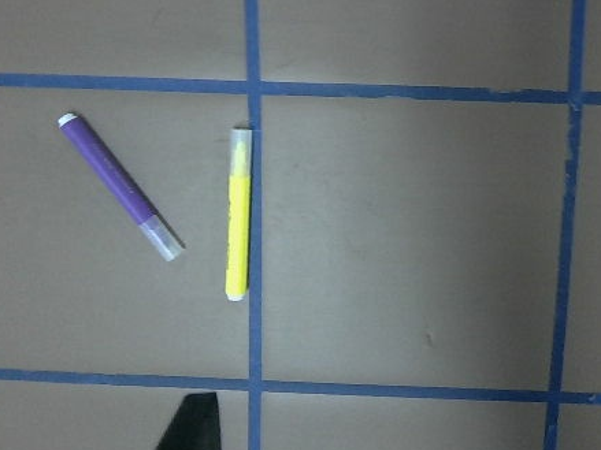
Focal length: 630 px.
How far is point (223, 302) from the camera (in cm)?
50.4
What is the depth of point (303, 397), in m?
0.516
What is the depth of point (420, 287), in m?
0.500
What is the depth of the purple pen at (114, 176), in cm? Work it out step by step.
Physical span ≈ 13.2 cm
Edges: (65, 115), (176, 254)
Apparent span = √((176 - 65)² + (254 - 115)²) = 178 px
Distance from the camera = focal length · physical span / apparent span = 630 · 13.2 / 178 = 46.7 cm
